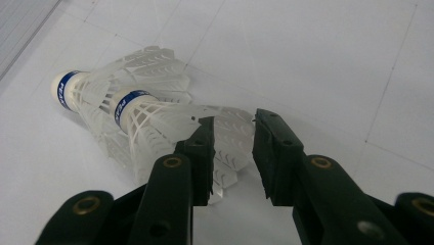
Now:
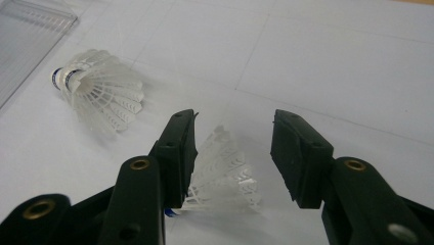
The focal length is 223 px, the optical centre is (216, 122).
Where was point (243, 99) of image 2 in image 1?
[377, 160]
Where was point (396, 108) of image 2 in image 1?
out of view
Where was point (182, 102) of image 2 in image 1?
hidden
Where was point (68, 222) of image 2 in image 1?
on the gripper
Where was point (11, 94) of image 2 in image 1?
out of view
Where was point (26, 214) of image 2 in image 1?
on the gripper
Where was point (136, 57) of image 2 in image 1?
[188, 58]
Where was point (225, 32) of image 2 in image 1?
[339, 29]
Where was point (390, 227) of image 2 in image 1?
on the gripper
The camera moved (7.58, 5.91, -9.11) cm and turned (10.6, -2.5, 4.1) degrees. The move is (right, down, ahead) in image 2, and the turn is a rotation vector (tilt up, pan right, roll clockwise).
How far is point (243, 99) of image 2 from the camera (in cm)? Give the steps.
Match in image 1: (377, 160)
Lens distortion: small
With the camera's turn undone = (377, 160) rotated by (-10.6, 2.5, -4.1) degrees = (404, 193)
Disparity in x = 404 − 243 = 161 px
Pixels from centre = 404 − 216 = 188 px
Depth = (focal length × move right − pixels from centre × move ahead) ÷ disparity = (223 × 7.58 − 188 × (-9.11)) ÷ 161 = (1690.34 − (-1712.68)) ÷ 161 = 3403.02 ÷ 161 = 21.1 cm
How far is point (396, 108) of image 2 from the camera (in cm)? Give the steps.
Match in image 1: out of view, so can't triangulate
Depth by eye ≈ 18.5 cm
